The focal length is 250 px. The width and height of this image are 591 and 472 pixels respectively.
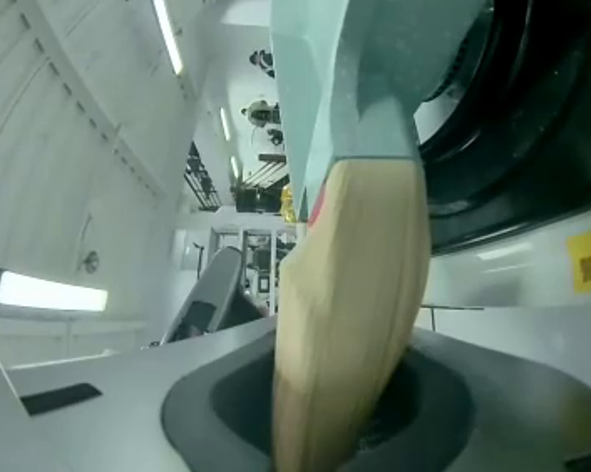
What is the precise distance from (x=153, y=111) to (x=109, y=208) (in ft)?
5.409

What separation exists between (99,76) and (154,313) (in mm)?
3375

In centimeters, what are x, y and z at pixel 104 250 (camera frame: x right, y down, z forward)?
(-229.7, 25.2, 277.4)

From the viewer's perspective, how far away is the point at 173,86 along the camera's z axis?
376.9 cm

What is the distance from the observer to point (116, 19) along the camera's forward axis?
77.07 inches

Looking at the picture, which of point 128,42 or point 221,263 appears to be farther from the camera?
point 128,42

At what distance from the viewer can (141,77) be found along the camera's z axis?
2831 mm

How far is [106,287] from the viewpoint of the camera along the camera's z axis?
2.819m

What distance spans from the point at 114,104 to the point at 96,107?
0.578 m

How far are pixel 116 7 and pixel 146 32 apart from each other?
29.80 inches

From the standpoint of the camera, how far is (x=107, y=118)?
7.108 ft

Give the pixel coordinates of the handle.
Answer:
(345,305)

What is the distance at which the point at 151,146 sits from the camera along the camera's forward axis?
11.579ft

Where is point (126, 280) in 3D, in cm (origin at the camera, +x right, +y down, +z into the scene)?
(-232.4, 67.8, 327.5)

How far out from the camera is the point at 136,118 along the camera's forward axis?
9.799ft

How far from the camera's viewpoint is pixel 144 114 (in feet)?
10.360
